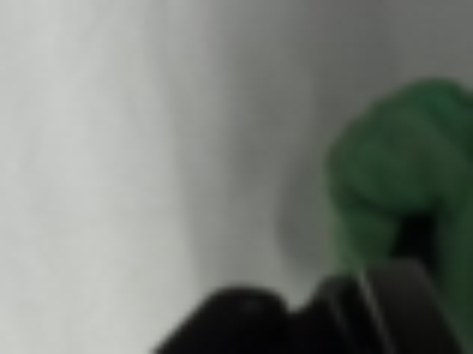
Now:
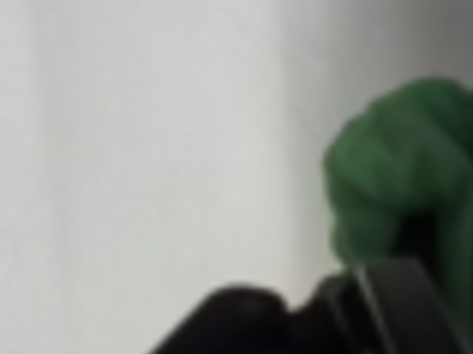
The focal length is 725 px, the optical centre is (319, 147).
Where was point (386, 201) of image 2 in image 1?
moved
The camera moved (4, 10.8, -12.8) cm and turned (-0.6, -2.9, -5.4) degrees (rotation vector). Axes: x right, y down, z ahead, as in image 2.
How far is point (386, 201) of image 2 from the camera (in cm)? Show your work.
Same point in image 1: it moved, so can't triangulate
Estimated depth: about 14.3 cm
